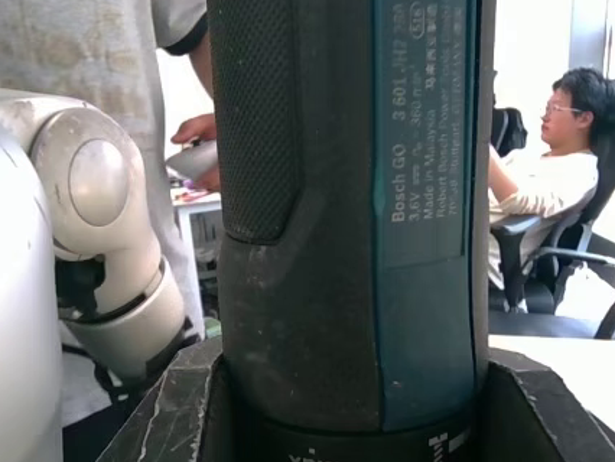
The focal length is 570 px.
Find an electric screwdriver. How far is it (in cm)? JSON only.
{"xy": [352, 54], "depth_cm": 6.0}
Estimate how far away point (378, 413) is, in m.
0.072
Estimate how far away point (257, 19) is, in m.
0.063
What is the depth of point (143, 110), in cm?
56.7
